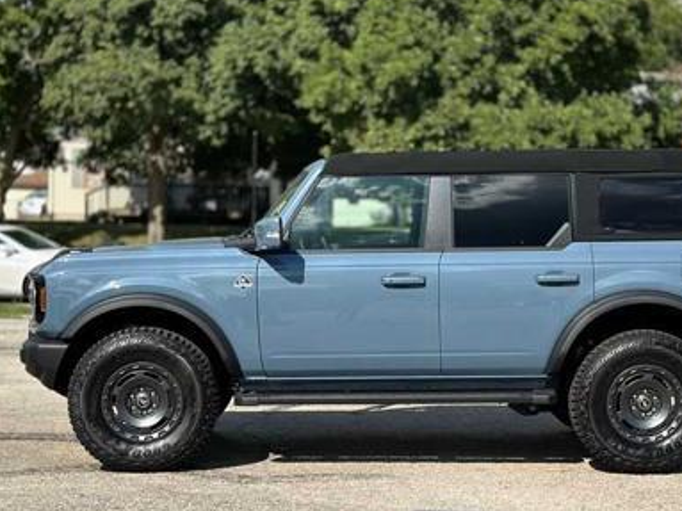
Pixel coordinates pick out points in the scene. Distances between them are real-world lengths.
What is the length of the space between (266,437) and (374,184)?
223 centimetres

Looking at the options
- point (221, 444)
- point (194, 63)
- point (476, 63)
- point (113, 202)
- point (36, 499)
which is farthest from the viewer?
point (113, 202)

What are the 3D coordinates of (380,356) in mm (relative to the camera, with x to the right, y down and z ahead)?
(237, 615, 8482)

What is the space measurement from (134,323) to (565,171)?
9.25 ft

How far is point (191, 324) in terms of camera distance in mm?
8700

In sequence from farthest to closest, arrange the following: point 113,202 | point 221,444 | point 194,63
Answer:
point 113,202 > point 194,63 > point 221,444

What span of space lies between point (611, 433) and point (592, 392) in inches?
10.7

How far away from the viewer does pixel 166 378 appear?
855 centimetres

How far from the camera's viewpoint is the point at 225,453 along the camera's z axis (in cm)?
926

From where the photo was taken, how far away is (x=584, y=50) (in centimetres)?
2957

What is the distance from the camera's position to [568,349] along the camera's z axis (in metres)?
8.40

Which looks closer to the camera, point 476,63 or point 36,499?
point 36,499

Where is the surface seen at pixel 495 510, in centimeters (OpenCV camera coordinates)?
(82, 134, 732)

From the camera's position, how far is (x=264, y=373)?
856 centimetres

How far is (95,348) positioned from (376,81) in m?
21.5

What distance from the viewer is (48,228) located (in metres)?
45.2

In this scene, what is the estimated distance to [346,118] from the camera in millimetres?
31188

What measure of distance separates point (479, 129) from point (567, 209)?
64.2ft

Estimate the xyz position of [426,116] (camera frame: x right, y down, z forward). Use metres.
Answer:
(1.75, -2.84, 28.75)

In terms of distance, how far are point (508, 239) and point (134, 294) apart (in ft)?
7.52

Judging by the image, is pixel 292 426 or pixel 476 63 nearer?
pixel 292 426

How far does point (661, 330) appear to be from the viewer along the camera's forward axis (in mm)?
8605

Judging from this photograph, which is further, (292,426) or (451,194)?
(292,426)
